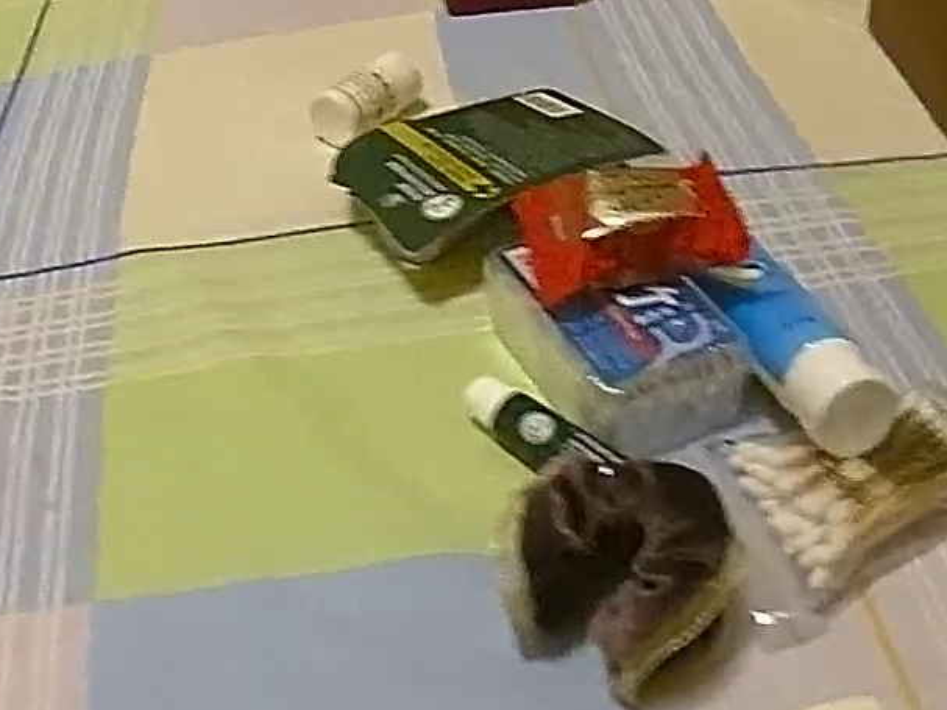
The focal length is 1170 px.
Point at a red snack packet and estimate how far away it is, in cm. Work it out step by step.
Position in the image: (595, 230)
Opposite edges: (528, 249), (730, 199)
Span in pixels = √((730 - 528)² + (249 - 199)²) = 208 px
Physical span ≈ 6.7 cm
Distance from the camera = focal length · physical span / span in pixels = 1170 · 6.7 / 208 = 37.7 cm
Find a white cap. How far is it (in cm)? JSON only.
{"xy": [846, 406], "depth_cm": 31.2}
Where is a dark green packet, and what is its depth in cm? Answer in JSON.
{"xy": [429, 180], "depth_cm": 41.7}
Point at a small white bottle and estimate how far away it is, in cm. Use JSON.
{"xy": [386, 88], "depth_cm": 47.7}
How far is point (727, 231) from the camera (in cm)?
34.2
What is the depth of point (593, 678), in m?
0.302
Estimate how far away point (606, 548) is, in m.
0.294
